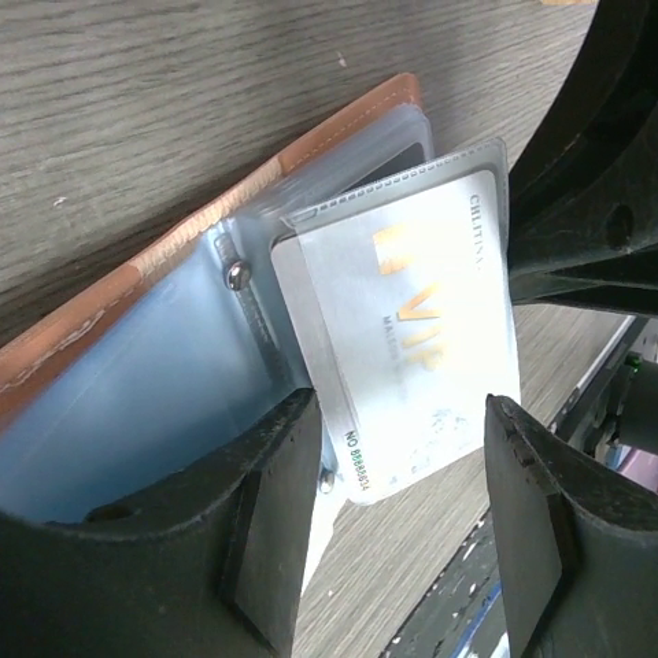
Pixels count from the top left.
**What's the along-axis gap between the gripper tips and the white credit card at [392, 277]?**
1.4 cm

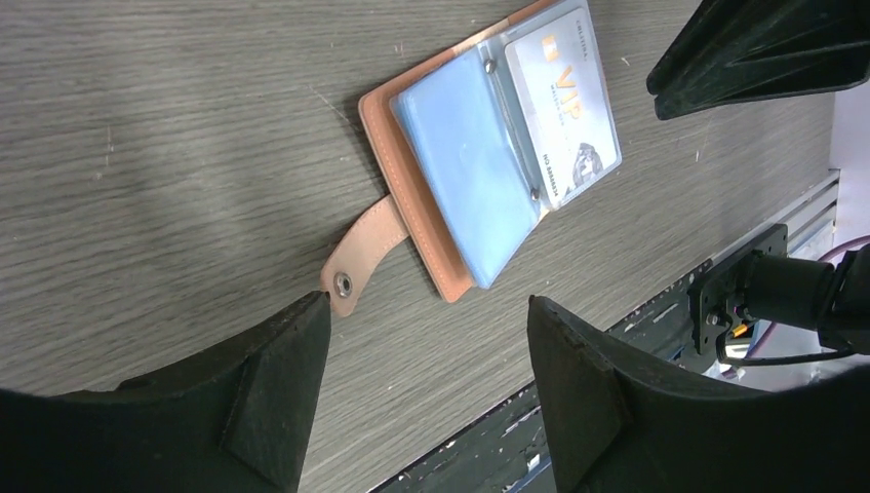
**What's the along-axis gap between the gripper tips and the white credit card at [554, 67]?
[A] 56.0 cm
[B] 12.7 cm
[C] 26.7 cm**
B

